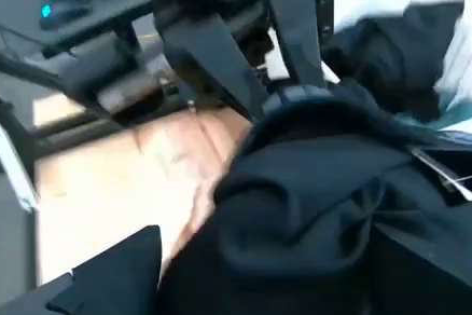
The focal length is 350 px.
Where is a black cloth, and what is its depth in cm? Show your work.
Position in the image: (385, 52)
Opposite edges: (332, 37), (443, 61)
Span in pixels = sqrt((443 - 332)^2 + (61 - 37)^2) = 114 px
True span ≈ 14.8 cm
Distance from the camera = focal length * true span / span in pixels = 350 * 14.8 / 114 = 45.4 cm
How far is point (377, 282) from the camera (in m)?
0.097
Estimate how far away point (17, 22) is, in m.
0.866
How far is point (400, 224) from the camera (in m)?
0.096
